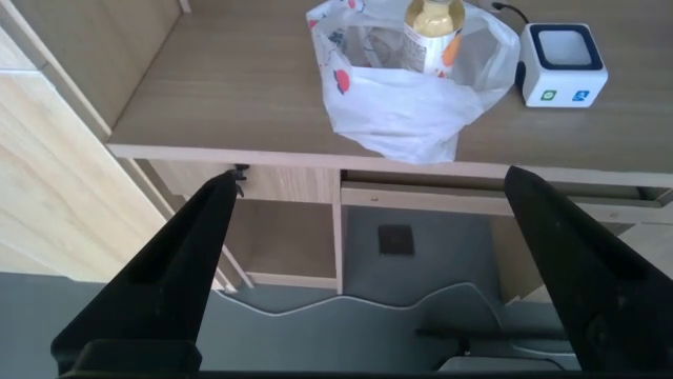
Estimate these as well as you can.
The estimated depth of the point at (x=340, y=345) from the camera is 0.995 m.
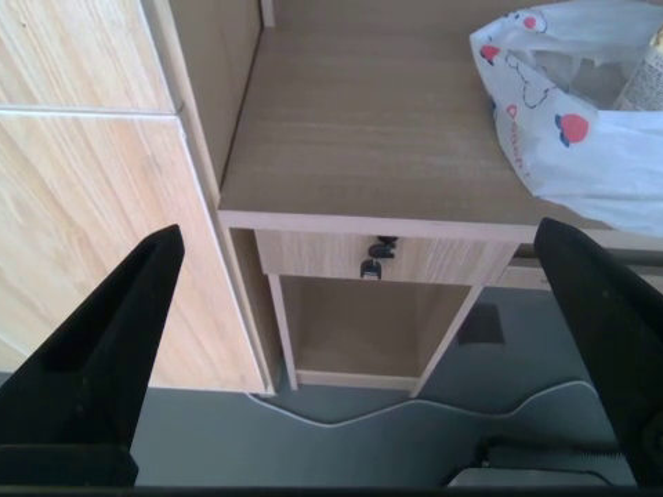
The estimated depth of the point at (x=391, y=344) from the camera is 1.002 m.
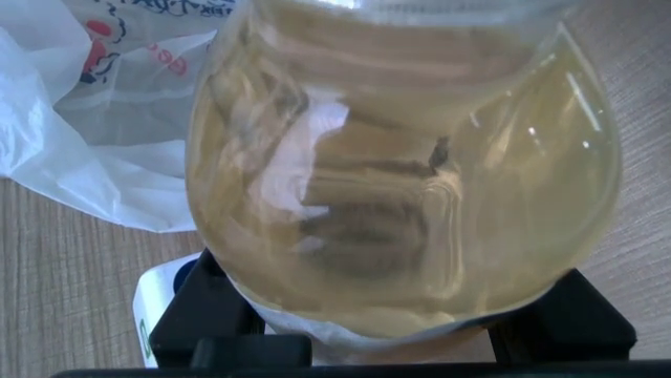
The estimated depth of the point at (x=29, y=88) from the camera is 0.169 m.
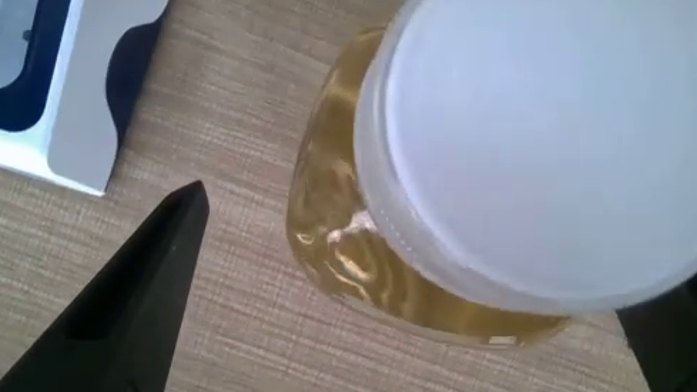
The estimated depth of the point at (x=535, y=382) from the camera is 0.212 m.
